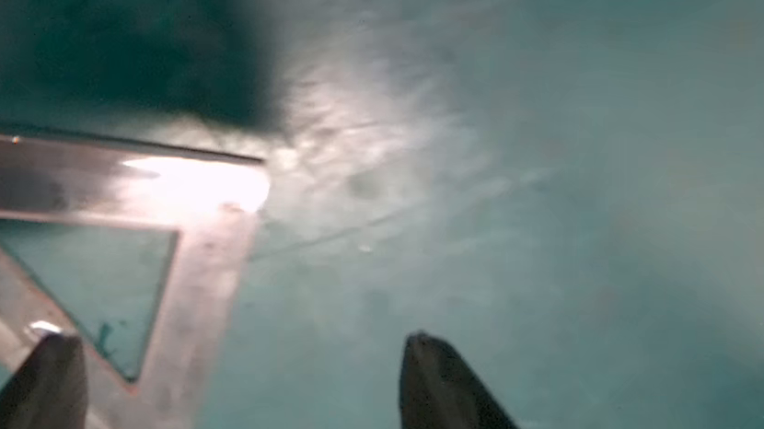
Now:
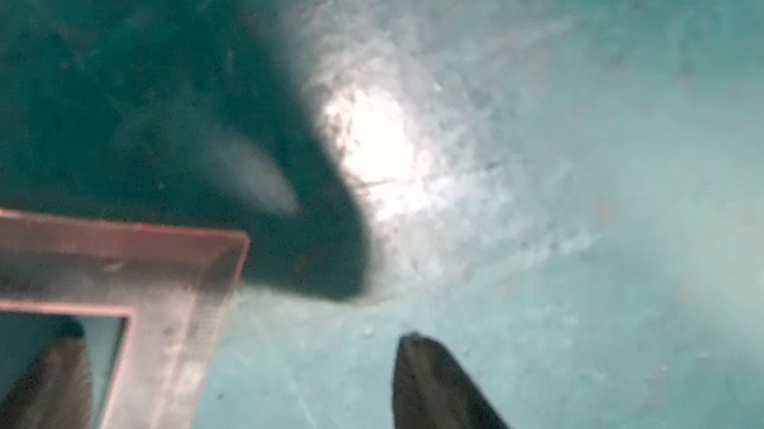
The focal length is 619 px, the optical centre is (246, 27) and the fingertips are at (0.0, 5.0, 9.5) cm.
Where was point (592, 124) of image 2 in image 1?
[536, 74]
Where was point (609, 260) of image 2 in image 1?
[558, 189]
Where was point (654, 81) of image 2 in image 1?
[581, 39]
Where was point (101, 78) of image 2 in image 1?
[159, 42]
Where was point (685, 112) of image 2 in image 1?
[607, 63]
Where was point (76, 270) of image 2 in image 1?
[139, 193]
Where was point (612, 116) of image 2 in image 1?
[551, 68]
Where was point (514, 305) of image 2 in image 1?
[482, 228]
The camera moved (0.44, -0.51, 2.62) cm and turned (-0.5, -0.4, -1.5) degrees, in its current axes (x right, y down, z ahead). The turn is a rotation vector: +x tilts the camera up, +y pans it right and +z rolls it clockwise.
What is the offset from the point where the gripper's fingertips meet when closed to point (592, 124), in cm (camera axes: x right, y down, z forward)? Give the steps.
Same point in image 1: (536, 74)
Lens distortion: small
Corrected for the turn = (536, 74) rotated by (0.5, 0.4, 1.5) degrees = (540, 76)
Shift in x = 540 - 592 = -52 px
Pixels from centre = 540 - 246 = 294 px
Depth = (focal length · move right - pixels from centre · move ahead) / shift = (619 · 0.44 - 294 · 2.62) / (-52) = (272.36 - 770.28) / (-52) = -497.92 / (-52) = 9.6 cm
Right of the camera = (x - centre x) · depth / focal length = (592 - 246) · 9.6 / 619 = 5.4 cm
Down from the camera = (y - centre y) · depth / focal length = (124 - 27) · 9.6 / 619 = 1.5 cm
Offset = (right, down, depth) - fingertips = (5.4, 1.5, 9.6) - (0.0, 5.0, 9.5) = (5.4, -3.5, 0.1) cm
Would the fingertips close on that exact spot? no
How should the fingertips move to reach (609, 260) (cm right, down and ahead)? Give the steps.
Same point in image 1: (558, 189)
Lens distortion: small
Corrected for the turn = (558, 189) rotated by (0.5, 0.4, 1.5) degrees = (558, 192)
Shift in y = 192 - 260 = -68 px
Pixels from centre = 192 - 27 = 165 px
Depth = (focal length · move down - pixels from centre · move ahead) / shift = (619 · (-0.51) - 165 · 2.62) / (-68) = (-315.69 - 432.3) / (-68) = -747.99 / (-68) = 11.0 cm
Right of the camera ≈ 6.5 cm
Down from the camera ≈ 3.9 cm
Offset = (right, down, depth) - fingertips = (6.5, 3.9, 11.0) - (0.0, 5.0, 9.5) = (6.5, -1.1, 1.5) cm
Would the fingertips close on that exact spot? no
